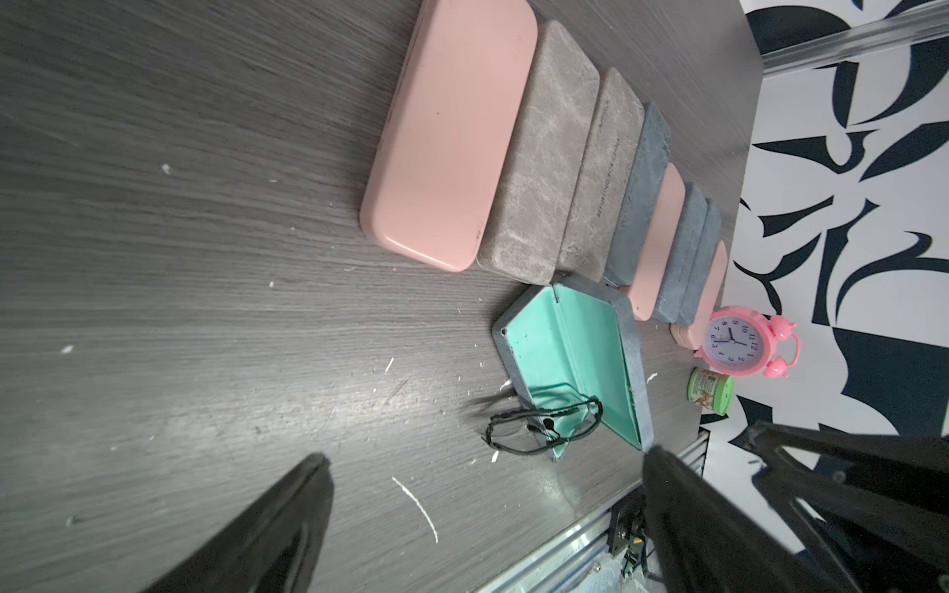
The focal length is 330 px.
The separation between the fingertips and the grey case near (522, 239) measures 15.3 cm.
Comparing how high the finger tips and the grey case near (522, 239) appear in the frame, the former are lower.
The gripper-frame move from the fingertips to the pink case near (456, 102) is 1.4 cm left, 9.0 cm up and 13.6 cm forward.
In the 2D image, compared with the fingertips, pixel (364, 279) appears higher.
